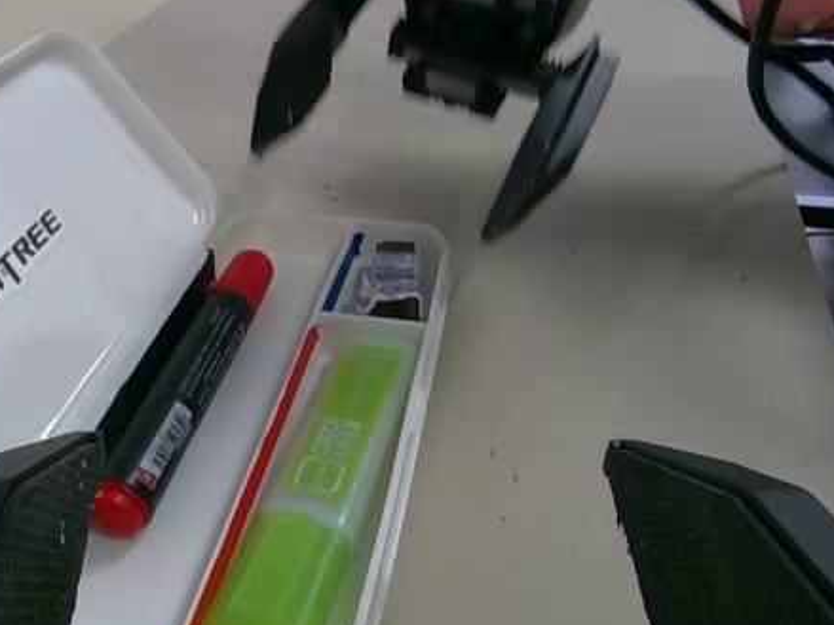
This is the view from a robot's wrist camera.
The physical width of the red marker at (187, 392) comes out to 1.7 cm.
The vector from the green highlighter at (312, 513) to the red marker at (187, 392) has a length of 5.6 cm.
